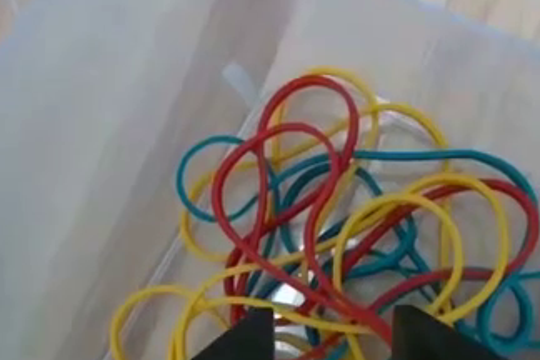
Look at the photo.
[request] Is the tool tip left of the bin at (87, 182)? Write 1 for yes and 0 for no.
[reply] 0
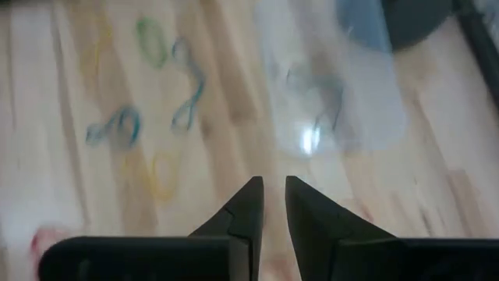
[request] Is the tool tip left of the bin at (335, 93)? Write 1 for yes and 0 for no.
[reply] 1
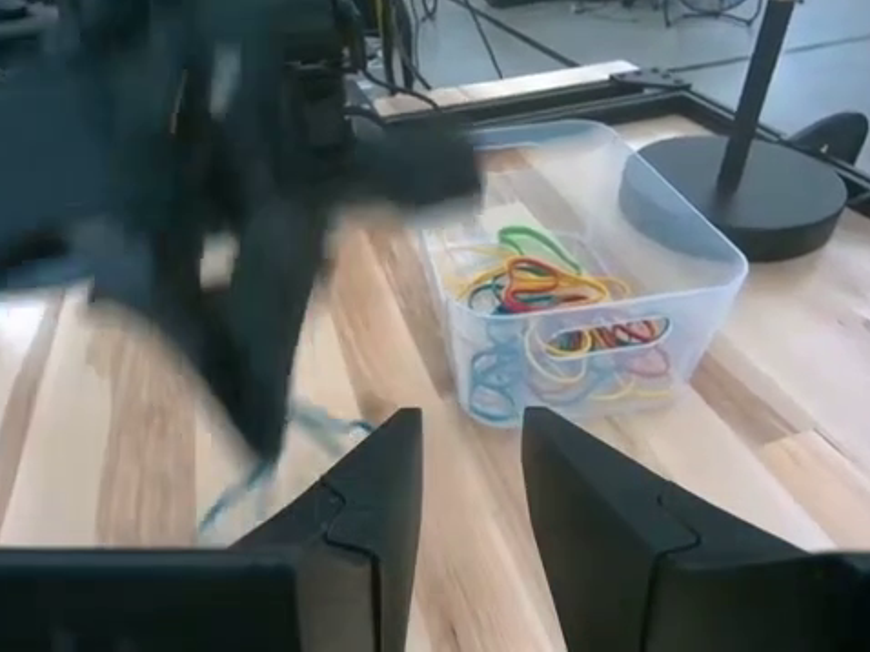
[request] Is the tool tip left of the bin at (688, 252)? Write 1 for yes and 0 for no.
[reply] 1
